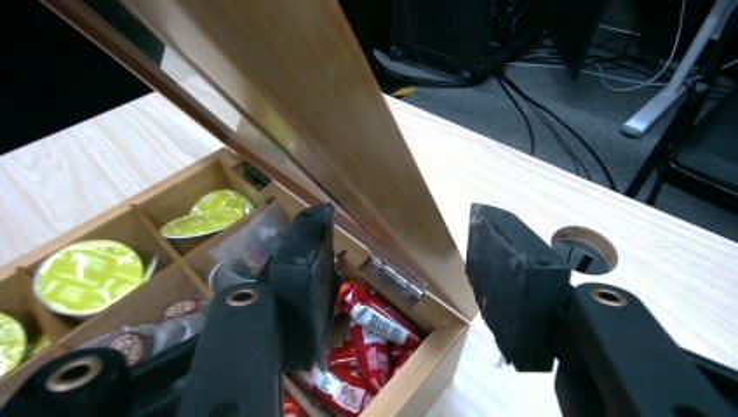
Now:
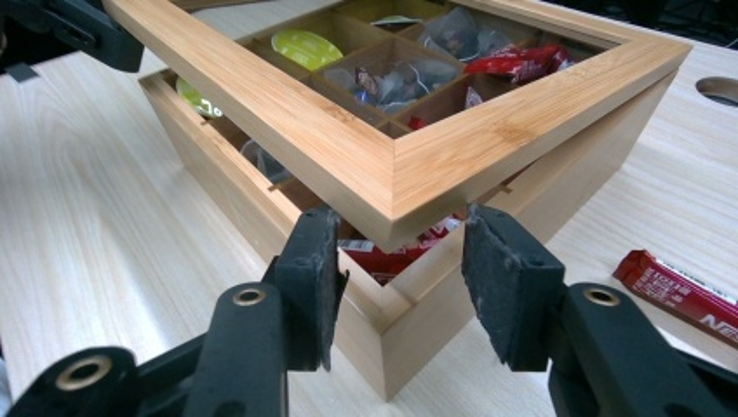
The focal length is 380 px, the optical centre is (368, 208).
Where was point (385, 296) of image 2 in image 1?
out of view
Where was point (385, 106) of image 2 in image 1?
hidden
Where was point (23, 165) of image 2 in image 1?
out of view
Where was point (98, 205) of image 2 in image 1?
out of view
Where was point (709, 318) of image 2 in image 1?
out of view
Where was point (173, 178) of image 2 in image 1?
out of view
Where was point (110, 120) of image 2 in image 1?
out of view
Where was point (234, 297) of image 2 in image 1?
on the gripper
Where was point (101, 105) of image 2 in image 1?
out of view
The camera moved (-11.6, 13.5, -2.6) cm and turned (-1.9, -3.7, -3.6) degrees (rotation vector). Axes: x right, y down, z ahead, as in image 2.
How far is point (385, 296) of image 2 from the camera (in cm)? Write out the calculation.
Same point in image 1: out of view, so can't triangulate
Depth ≈ 12.5 cm
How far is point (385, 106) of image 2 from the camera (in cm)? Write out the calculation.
Same point in image 1: hidden, so can't triangulate
Depth ≈ 22.3 cm
